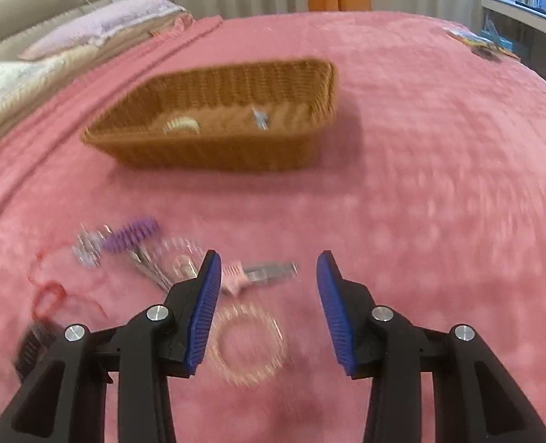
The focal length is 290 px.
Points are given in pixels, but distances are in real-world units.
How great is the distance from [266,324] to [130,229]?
0.502 feet

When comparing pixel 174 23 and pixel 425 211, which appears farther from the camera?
pixel 174 23

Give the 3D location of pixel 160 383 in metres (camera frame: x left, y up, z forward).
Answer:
(0.027, -0.040, 0.057)

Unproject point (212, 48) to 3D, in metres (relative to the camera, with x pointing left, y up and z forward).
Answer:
(0.174, 0.489, 0.690)

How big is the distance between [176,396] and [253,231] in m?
0.13

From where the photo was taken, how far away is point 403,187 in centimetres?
22.9

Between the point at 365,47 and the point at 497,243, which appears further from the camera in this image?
the point at 365,47

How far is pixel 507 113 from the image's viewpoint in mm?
297

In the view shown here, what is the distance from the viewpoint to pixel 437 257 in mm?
179

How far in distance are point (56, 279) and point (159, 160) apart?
16.4cm

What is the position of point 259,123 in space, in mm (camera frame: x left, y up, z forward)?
(15, 105, 292)

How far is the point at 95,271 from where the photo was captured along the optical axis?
0.21m

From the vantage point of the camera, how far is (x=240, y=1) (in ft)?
4.87

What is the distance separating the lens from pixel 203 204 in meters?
0.25

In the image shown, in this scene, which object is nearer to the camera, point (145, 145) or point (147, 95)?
point (145, 145)

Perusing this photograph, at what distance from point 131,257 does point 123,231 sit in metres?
0.04

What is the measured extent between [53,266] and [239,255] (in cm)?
19.0

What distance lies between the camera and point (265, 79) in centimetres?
34.0

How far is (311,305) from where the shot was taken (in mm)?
173

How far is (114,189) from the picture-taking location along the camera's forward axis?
0.28m

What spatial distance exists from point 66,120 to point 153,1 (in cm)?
97.1

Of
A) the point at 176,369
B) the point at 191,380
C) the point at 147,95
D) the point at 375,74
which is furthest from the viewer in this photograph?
the point at 375,74

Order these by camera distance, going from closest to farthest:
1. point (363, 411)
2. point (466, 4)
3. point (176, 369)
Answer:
point (176, 369) < point (363, 411) < point (466, 4)
